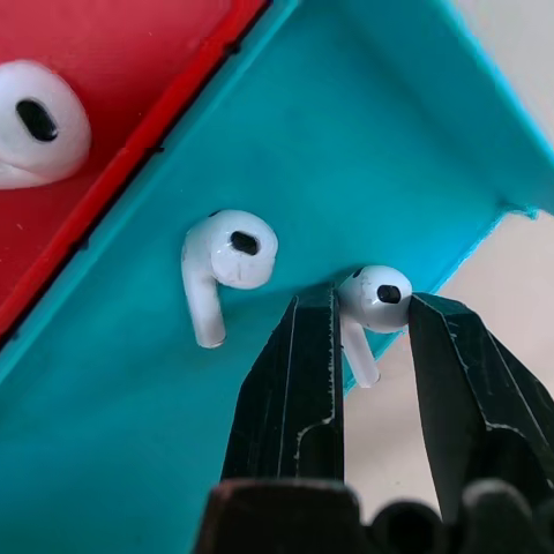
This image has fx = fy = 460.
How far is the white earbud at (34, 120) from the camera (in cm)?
7.0
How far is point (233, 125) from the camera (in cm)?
8.8
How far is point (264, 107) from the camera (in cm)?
8.8
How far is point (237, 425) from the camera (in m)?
0.061
